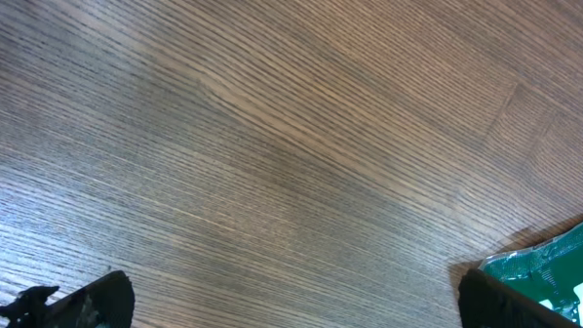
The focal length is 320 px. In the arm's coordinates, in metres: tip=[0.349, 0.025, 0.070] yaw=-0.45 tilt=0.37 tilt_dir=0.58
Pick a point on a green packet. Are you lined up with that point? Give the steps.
Green packet: at (556, 271)
Going straight down, the gripper lands at: (268, 215)
Offset right in the image ≈ 0.197 m
Offset up in the image ≈ -0.047 m
Image right, in the arm's axes = (cos(yaw), sin(yaw)) = (cos(-0.45), sin(-0.45)) = (0.900, -0.435)
Image up, in the arm's axes = (-sin(yaw), cos(yaw)) = (0.435, 0.900)
Move = offset right · image right + offset up · image up = 0.197 · (0.900, -0.435) + (-0.047) · (0.435, 0.900) = (0.157, -0.128) m
New position = tip + move = (0.349, 0.025) + (0.157, -0.128) = (0.506, -0.103) m
Distance to move = √(0.157² + (-0.128)²) = 0.203 m
Lined up (within 0.02 m)? 0.203 ≥ 0.02, so no
